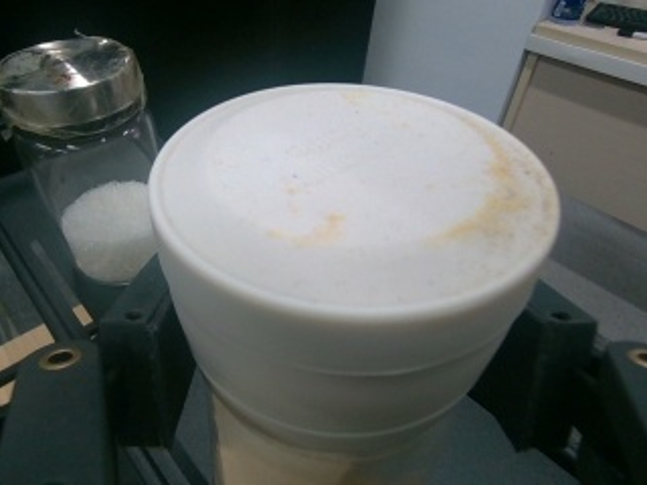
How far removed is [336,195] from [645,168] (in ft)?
4.52

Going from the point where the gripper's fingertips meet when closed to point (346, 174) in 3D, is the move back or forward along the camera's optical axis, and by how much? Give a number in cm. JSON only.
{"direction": "back", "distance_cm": 4.7}

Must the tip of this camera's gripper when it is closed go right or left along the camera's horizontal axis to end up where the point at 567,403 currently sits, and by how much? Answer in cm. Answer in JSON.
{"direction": "right", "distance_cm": 4.2}

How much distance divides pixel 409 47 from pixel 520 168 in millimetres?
1474

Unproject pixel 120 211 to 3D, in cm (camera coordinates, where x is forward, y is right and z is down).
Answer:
(17.7, -8.5, -1.3)

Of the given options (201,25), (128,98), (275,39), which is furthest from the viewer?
(275,39)

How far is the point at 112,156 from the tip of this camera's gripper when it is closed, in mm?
100

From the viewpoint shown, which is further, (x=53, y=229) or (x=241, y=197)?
(x=53, y=229)

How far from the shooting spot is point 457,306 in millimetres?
52

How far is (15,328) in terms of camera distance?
121.5cm

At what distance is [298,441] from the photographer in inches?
2.70

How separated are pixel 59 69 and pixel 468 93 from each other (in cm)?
136.1

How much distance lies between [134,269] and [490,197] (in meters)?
0.17

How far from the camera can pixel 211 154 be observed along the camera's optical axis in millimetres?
67

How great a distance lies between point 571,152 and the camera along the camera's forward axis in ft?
4.16

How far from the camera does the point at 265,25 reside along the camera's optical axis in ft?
4.08

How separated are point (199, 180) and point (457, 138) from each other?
4.2 centimetres

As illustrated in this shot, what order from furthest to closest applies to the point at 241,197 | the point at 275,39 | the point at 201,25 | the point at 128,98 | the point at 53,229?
the point at 275,39, the point at 201,25, the point at 53,229, the point at 128,98, the point at 241,197

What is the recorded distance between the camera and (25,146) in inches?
5.95

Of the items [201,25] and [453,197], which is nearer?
[453,197]

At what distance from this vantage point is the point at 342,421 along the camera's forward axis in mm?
62

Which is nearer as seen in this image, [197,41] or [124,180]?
[124,180]

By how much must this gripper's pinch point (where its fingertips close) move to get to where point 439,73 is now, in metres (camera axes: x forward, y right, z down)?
(1.261, 0.353, -0.523)

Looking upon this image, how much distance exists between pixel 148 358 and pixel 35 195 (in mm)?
232

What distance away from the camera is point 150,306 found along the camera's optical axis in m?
0.07

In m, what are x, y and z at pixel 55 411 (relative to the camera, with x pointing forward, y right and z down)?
(0.053, -0.034, 0.022)

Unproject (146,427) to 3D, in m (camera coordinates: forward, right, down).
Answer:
(0.073, -0.031, 0.032)
